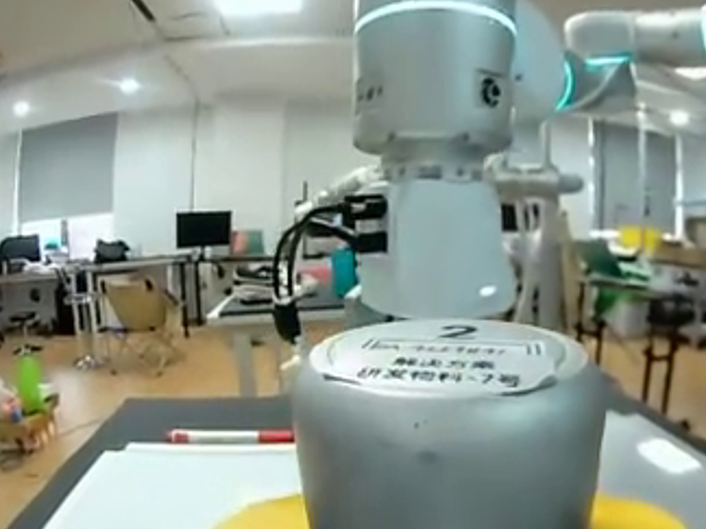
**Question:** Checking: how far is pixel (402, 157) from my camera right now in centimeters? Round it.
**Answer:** approximately 24 cm

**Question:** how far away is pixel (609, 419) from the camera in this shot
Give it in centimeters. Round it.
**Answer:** approximately 44 cm

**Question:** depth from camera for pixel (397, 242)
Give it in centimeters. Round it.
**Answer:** approximately 24 cm

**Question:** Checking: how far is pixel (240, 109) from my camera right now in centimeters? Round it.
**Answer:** approximately 486 cm

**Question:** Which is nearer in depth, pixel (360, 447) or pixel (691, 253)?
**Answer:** pixel (360, 447)

